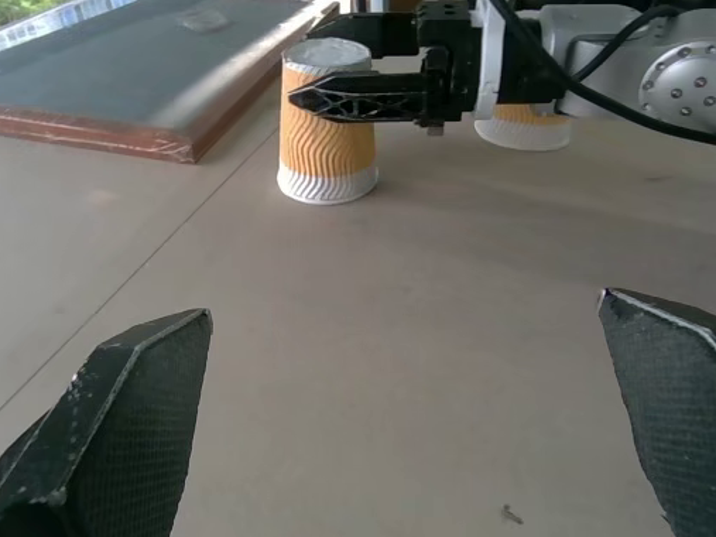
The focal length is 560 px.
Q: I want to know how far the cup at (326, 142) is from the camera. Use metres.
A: 0.35
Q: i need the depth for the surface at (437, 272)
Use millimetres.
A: 313
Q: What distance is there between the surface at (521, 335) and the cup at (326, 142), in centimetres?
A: 17
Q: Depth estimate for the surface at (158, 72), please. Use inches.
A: 20
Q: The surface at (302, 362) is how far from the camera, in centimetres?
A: 26
